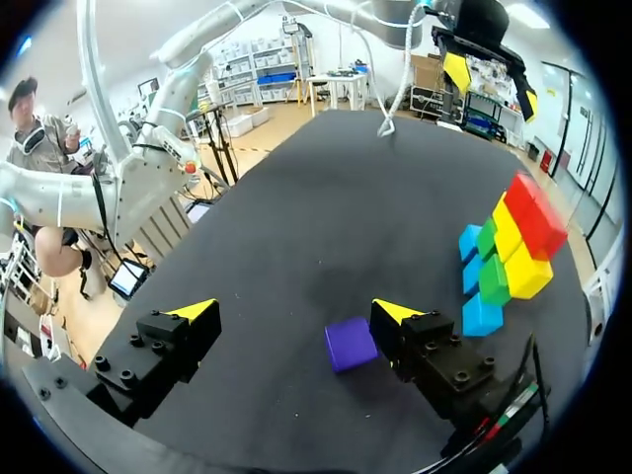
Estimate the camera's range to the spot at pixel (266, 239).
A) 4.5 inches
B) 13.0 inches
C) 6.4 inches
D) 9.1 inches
D
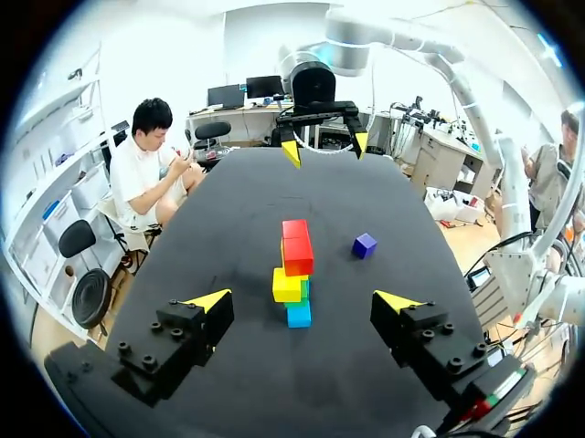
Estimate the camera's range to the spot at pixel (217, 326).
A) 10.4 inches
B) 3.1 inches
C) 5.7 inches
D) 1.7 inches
B
